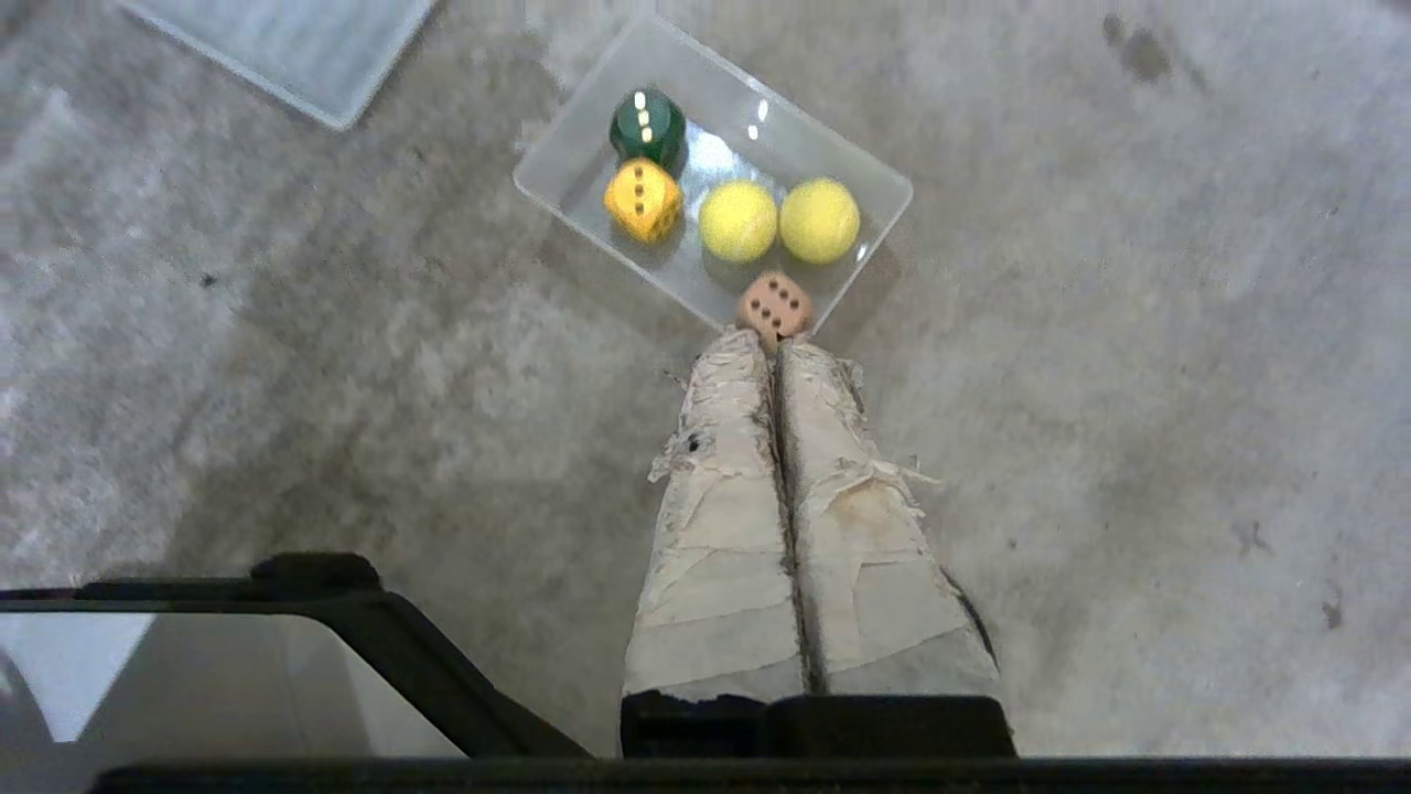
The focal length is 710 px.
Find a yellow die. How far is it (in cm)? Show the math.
Location: (644, 194)
Endpoints: (617, 173), (672, 225)
Size in the image = sqrt((672 - 617)**2 + (225 - 173)**2) = 76 px
Physical size ~ 6.0 cm
Depth = focal length * physical size / size in the image = 710 * 6.0 / 76 = 56.1 cm
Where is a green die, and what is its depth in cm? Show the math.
Location: (648, 119)
Endpoints: (613, 117), (684, 137)
Size in the image = sqrt((684 - 613)**2 + (137 - 117)**2) = 74 px
Physical size ~ 6.0 cm
Depth = focal length * physical size / size in the image = 710 * 6.0 / 74 = 57.6 cm
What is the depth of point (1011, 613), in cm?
57.5
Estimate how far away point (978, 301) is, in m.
0.60
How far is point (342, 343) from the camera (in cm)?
62.5
